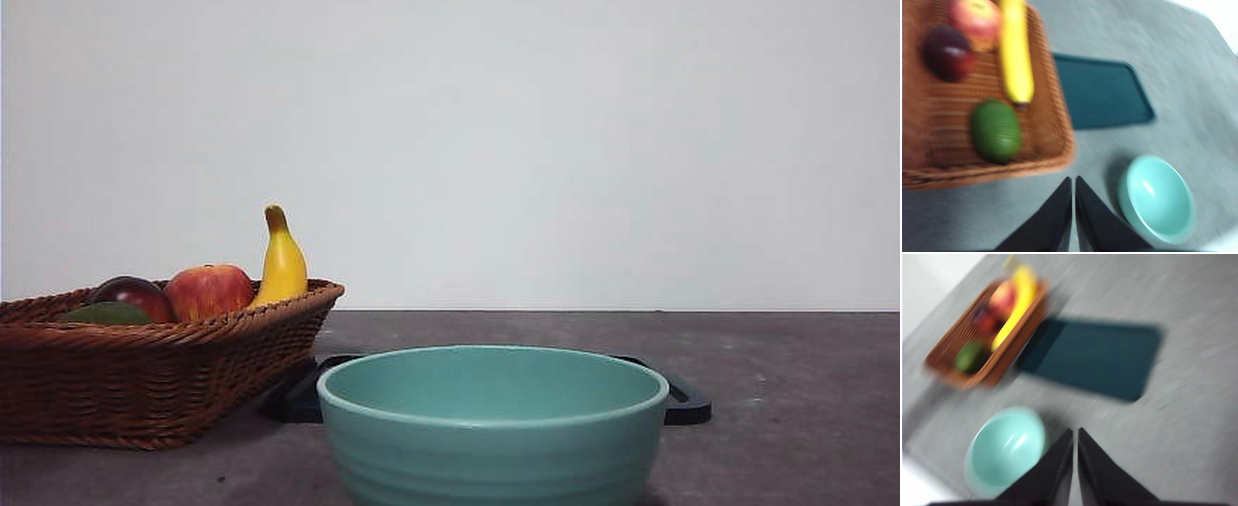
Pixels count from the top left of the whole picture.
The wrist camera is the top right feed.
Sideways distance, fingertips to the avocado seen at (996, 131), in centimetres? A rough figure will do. Left: 9 cm.
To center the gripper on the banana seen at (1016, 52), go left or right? Left.
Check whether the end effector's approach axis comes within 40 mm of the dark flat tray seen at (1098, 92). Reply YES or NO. NO.
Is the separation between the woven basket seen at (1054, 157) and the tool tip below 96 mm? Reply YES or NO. NO.
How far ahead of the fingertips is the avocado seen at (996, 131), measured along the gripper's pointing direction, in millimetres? About 147 mm.
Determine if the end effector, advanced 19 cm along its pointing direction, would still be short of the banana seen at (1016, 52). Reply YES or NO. YES.
